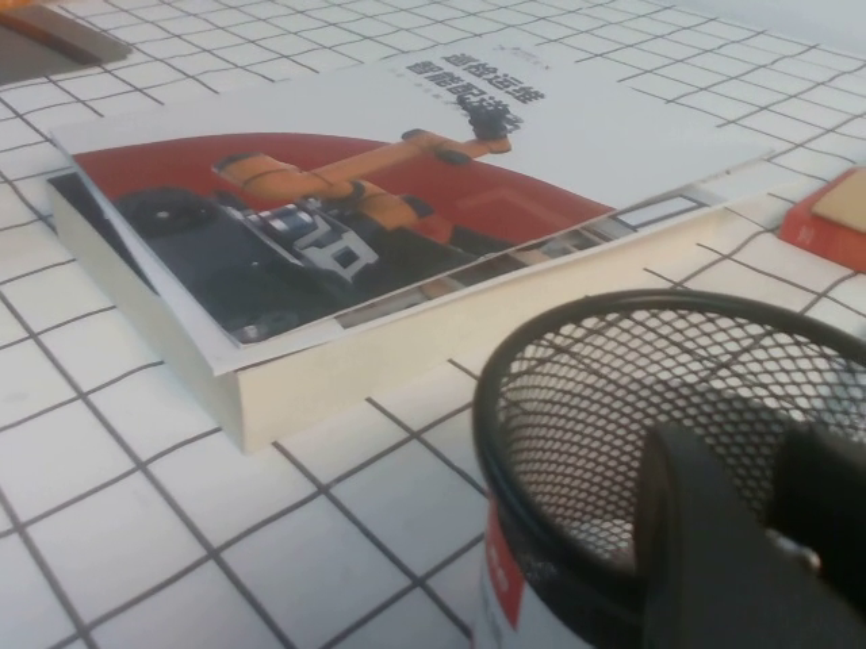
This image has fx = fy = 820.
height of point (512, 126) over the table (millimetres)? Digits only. 40
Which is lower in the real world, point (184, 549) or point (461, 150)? point (184, 549)
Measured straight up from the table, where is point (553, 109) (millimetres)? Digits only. 41
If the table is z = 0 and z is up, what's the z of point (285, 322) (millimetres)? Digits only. 36
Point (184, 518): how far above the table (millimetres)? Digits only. 0
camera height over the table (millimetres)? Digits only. 198
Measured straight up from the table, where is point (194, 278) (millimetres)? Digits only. 37
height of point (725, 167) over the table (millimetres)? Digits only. 39
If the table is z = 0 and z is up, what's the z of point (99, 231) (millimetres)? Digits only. 34
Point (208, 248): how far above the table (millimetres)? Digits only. 37
